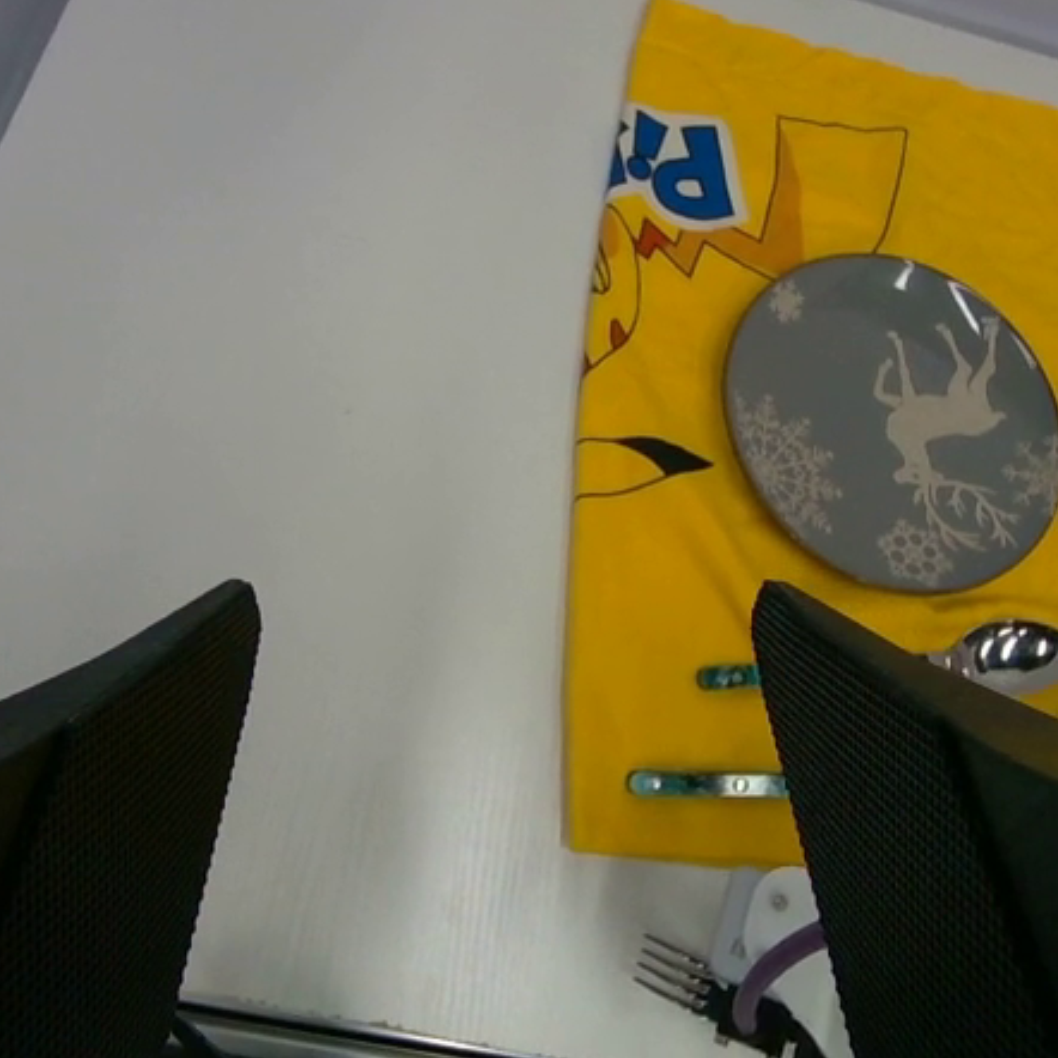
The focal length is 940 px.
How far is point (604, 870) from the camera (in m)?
0.46
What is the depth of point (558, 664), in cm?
48.3
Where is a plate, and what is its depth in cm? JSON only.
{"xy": [891, 410], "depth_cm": 55.7}
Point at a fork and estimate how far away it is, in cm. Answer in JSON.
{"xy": [673, 973], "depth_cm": 44.6}
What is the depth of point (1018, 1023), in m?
0.08
